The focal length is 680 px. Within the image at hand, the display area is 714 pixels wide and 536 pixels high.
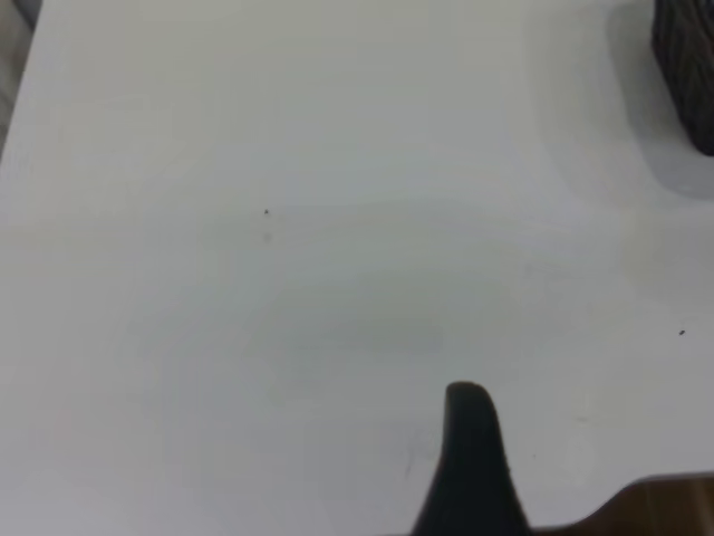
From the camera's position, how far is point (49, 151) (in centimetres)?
54.3

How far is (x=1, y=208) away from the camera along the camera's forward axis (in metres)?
0.521

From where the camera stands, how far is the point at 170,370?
455mm

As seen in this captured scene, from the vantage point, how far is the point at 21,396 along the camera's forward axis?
45.2 centimetres

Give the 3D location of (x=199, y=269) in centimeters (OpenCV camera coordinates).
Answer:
(-11.8, -0.5, 48.8)

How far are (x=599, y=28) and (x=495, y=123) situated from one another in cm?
13.2

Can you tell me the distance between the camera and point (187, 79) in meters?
0.570

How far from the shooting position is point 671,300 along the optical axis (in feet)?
1.499

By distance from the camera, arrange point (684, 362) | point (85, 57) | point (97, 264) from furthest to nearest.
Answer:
point (85, 57) → point (97, 264) → point (684, 362)

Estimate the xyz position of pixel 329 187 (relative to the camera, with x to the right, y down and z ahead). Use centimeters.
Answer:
(-2.6, -6.7, 51.4)

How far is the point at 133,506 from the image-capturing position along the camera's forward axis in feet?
1.376

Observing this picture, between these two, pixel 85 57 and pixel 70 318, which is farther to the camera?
pixel 85 57

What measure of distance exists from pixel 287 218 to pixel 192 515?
8.35 inches

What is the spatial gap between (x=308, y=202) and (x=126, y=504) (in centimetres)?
23.7

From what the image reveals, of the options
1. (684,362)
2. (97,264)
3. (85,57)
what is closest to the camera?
(684,362)

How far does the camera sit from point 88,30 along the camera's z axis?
1.977 ft

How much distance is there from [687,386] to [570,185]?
16.2 cm

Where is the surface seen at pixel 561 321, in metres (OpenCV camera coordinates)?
(0.131, 0.030, 0.456)

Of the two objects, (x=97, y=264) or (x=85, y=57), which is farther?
(x=85, y=57)

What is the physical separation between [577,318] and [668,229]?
0.098m

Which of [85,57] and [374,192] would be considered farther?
[85,57]

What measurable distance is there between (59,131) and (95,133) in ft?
0.097

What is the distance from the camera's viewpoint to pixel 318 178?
51.9 centimetres
